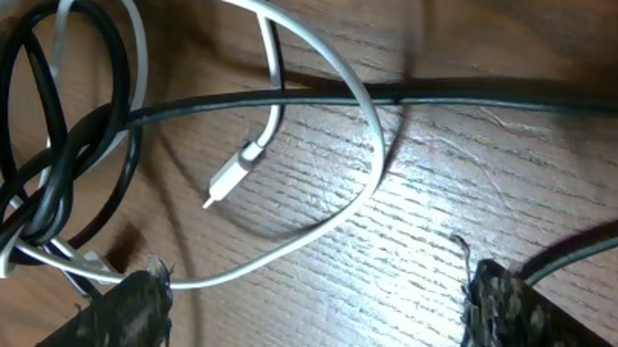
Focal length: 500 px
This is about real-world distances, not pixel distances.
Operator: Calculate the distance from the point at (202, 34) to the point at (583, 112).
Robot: ~0.11 metres
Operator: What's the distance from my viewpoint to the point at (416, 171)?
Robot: ~0.14 metres
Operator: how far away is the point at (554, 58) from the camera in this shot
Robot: ~0.11 metres
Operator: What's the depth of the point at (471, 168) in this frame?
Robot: ~0.13 metres
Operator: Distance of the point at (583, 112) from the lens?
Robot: ~0.11 metres
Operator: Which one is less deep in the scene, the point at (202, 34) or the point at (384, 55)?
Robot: The point at (384, 55)
